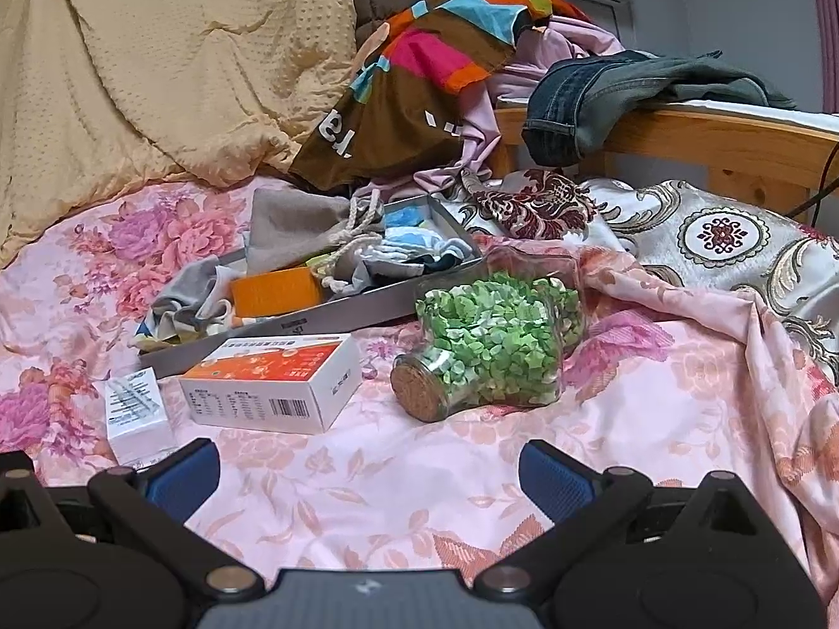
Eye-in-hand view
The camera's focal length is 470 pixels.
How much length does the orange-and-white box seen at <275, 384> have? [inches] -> 5.8 inches
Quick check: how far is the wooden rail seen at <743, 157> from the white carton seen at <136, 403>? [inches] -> 24.0 inches
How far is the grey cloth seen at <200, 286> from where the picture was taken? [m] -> 0.482 metres
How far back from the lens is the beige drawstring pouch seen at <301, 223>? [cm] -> 45.1 centimetres
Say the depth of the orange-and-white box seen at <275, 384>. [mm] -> 325 millimetres
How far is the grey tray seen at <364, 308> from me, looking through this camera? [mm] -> 425 millimetres
